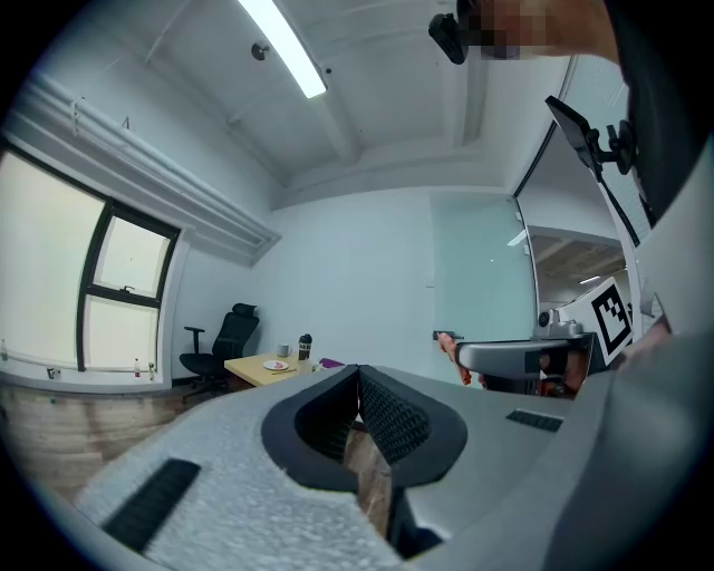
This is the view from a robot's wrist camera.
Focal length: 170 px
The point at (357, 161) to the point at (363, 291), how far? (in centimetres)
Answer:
203.0 cm
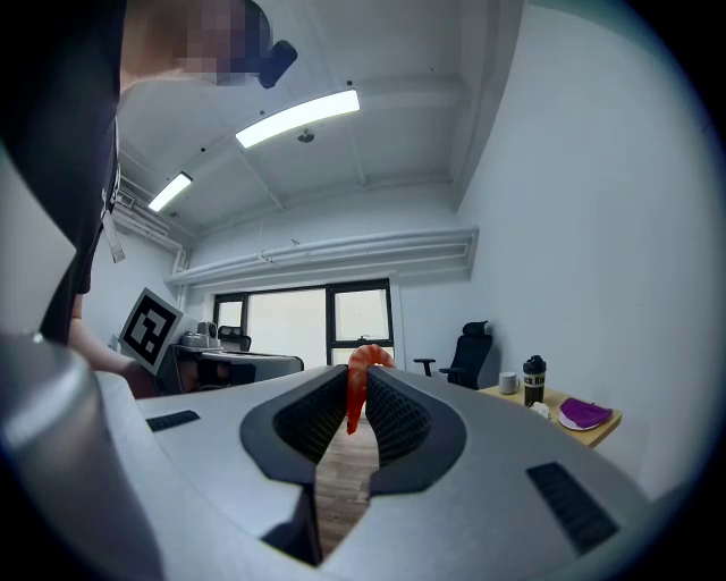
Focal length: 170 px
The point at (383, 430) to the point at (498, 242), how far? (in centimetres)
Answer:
184.5 cm
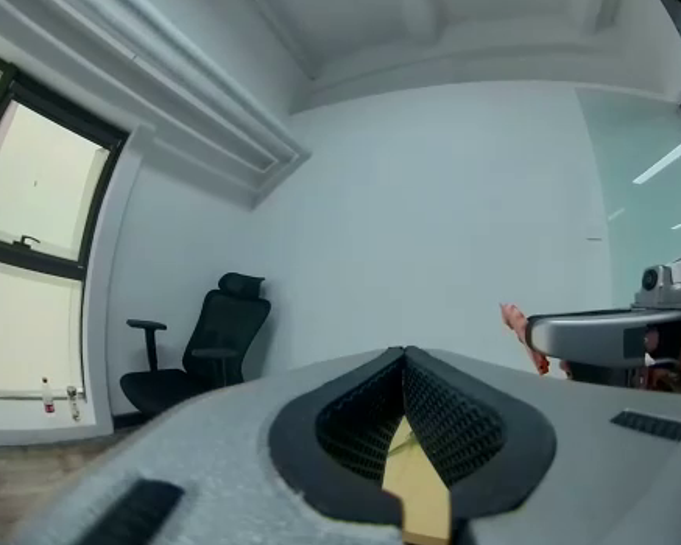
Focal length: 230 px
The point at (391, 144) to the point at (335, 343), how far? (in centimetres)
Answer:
134.1 cm
